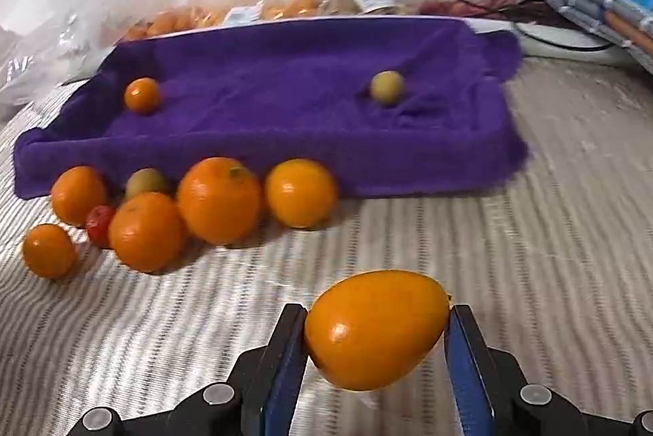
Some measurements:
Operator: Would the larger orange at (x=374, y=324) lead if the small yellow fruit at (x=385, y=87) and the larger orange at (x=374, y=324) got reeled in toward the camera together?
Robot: yes
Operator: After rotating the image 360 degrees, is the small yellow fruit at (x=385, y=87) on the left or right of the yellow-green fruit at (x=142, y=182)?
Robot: right
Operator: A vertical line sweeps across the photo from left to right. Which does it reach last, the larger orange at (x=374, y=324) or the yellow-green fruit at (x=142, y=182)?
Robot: the larger orange
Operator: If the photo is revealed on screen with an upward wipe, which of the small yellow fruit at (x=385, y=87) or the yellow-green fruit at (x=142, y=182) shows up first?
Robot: the yellow-green fruit
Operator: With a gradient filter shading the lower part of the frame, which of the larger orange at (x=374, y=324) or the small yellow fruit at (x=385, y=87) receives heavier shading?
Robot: the larger orange
